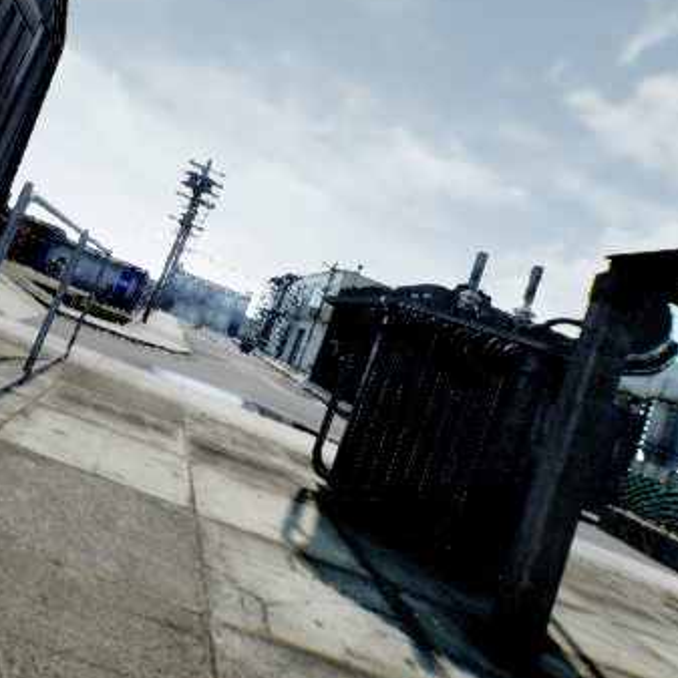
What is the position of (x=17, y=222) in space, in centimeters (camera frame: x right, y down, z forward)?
(-257, -92, 473)

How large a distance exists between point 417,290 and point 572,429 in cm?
3801

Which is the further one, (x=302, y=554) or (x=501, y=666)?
(x=302, y=554)

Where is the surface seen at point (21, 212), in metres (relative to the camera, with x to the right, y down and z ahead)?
(-2.51, -0.99, 4.66)

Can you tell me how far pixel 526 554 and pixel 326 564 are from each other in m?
1.77

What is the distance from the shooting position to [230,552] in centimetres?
572

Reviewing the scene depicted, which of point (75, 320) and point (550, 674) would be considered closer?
point (550, 674)

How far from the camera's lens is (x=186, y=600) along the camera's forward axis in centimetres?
446

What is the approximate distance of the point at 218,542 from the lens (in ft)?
19.1

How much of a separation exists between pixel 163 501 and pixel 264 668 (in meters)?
2.46

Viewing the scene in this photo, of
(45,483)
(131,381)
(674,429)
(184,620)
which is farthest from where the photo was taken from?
(674,429)

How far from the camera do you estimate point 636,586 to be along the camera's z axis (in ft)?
46.2

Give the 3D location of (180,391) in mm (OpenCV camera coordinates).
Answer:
(-3532, 1061, 14023)

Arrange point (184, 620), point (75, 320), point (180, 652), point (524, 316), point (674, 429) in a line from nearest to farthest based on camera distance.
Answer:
point (180, 652) < point (184, 620) < point (524, 316) < point (75, 320) < point (674, 429)

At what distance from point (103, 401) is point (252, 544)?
4381 millimetres

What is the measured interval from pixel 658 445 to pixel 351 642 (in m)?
62.2

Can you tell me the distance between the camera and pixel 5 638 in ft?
10.3

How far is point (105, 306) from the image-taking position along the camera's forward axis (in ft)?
117

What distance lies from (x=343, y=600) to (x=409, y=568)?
7.08ft

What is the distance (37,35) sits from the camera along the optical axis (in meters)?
24.9

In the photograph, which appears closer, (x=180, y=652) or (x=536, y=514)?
(x=180, y=652)

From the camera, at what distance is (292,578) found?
5804 millimetres

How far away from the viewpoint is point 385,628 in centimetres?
566
